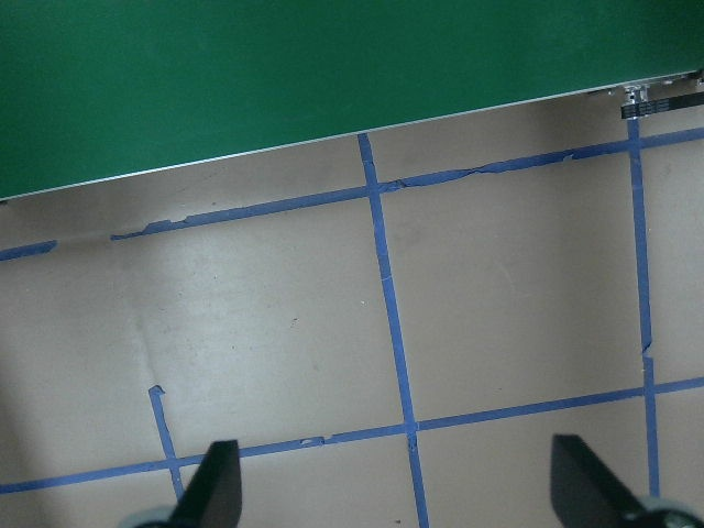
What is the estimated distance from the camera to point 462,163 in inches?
18.92

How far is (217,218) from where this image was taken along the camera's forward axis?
1.615 feet

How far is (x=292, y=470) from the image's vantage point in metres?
0.54

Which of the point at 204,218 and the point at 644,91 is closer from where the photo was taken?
the point at 644,91

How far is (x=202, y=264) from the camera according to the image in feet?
1.64

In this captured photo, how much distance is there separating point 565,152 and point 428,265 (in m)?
0.17

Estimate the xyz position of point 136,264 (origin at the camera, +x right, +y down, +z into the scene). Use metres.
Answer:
(-0.216, 0.001, 0.501)

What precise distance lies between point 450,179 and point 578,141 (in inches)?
4.86

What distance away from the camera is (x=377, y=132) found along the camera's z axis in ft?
1.56

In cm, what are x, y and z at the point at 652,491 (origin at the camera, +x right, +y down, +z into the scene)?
(31.8, 24.4, 54.2)

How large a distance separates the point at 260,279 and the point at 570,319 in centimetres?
31.2

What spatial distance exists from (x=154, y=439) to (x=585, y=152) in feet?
1.71

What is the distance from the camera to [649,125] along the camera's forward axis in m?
0.47

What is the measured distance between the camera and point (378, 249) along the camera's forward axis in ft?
1.63

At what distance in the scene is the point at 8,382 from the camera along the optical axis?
0.53 m

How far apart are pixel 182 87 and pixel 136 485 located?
0.42 metres

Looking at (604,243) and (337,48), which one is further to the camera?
(604,243)

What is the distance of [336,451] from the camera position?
1.762 ft

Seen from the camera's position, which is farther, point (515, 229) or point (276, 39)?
point (515, 229)

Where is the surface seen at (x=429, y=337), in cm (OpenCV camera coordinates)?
(7.4, 7.4, 51.3)

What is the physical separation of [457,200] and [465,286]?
0.09m
